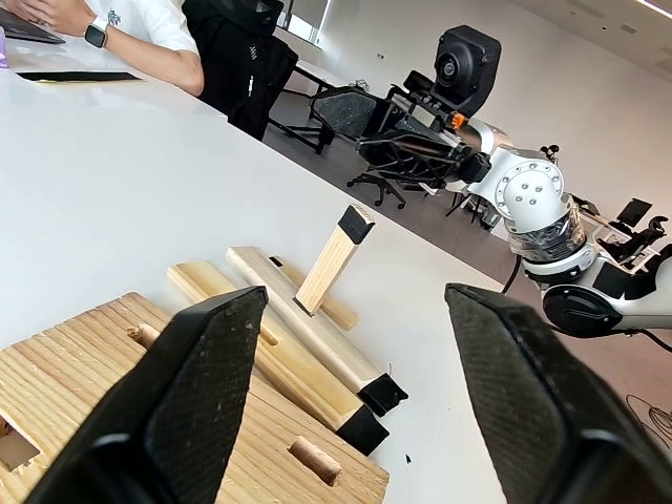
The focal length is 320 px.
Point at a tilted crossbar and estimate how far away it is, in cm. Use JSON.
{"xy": [331, 264], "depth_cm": 29.0}
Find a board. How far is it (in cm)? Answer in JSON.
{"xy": [63, 383], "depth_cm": 18.1}
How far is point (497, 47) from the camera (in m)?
0.227
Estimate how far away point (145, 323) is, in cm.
23.3
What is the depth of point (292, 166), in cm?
70.1
